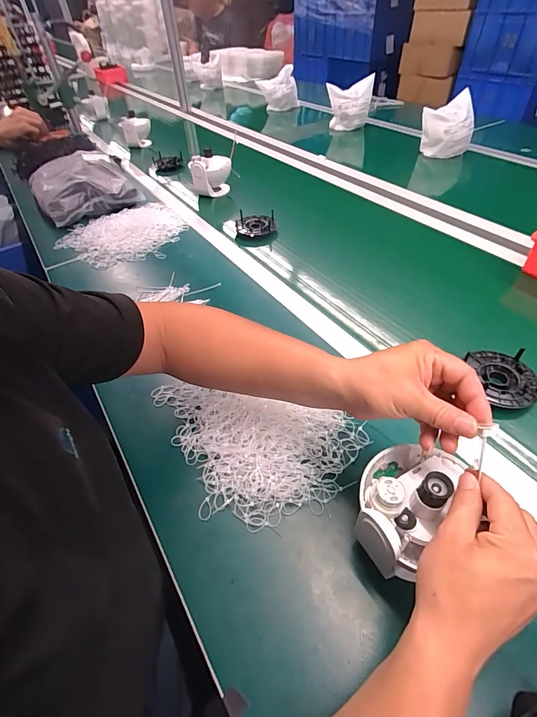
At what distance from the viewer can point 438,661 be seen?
0.228 meters

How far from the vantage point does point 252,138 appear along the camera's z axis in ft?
4.526

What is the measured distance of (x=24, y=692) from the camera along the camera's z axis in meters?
0.192

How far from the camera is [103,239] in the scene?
84.5cm

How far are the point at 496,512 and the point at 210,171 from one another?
39.23 inches

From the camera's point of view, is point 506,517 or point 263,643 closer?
point 506,517

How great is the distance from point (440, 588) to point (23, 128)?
1.447m

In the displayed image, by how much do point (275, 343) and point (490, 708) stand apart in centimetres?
35.5

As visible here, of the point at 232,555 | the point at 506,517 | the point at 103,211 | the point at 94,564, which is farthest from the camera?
the point at 103,211

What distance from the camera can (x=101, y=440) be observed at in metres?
0.362

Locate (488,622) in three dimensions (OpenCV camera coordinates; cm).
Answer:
(14.0, 16.8, 23.2)

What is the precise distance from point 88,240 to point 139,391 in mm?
510

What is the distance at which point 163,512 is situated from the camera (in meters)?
0.421

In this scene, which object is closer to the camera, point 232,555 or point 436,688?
point 436,688

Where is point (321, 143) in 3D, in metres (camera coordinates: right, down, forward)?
(0.213, -0.872, 1.472)

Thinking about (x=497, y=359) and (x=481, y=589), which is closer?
(x=481, y=589)

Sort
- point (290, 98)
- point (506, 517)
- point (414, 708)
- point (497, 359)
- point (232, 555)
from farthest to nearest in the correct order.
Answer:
point (290, 98)
point (497, 359)
point (232, 555)
point (506, 517)
point (414, 708)

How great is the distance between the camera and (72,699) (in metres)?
0.219

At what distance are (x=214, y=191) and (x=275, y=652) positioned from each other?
1.026 metres

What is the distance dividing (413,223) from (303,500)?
737 mm

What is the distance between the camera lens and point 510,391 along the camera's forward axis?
0.485m

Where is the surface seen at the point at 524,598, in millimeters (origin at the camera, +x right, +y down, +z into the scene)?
(164, 154, 233)

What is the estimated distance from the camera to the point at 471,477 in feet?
0.995
